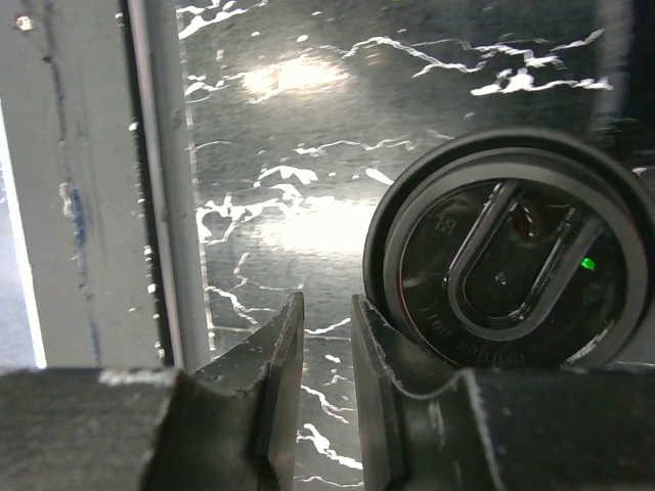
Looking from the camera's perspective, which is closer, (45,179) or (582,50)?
(582,50)

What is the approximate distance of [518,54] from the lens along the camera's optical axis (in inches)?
7.76

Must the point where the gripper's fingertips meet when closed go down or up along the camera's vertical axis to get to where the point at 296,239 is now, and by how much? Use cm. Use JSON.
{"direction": "up", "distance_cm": 2.6}

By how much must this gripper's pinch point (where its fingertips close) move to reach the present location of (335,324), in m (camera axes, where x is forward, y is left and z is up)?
(0.103, -0.004, -0.028)

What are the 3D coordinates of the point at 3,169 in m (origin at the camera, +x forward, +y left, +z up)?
(0.309, 0.256, 0.063)

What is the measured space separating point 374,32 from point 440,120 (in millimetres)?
60

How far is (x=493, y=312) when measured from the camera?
17.7cm

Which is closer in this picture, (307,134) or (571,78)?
(571,78)

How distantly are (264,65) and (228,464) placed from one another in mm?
229

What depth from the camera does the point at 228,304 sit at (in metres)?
0.27

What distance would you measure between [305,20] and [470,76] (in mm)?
97

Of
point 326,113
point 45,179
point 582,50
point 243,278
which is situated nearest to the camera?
point 582,50

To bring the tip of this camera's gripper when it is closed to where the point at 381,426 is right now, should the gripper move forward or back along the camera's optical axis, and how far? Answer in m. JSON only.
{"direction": "back", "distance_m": 0.075}

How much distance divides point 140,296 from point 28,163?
13.4 cm

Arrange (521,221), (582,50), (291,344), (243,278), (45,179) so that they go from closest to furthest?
(291,344) → (521,221) → (582,50) → (243,278) → (45,179)

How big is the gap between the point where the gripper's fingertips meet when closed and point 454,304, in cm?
5.9

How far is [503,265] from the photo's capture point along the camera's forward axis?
0.574 ft

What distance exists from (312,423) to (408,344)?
20.1 cm

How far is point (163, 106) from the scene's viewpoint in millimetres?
264

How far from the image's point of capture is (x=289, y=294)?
0.26m

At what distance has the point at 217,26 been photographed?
0.24 m

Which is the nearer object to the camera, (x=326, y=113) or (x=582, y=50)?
(x=582, y=50)

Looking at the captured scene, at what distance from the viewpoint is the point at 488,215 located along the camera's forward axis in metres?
0.16

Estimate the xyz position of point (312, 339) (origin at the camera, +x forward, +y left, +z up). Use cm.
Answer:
(25.9, 1.2, -5.8)

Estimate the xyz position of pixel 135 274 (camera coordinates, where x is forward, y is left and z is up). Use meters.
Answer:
(0.291, 0.143, -0.018)

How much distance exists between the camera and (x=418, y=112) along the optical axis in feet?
0.71

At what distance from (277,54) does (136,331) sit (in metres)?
0.22
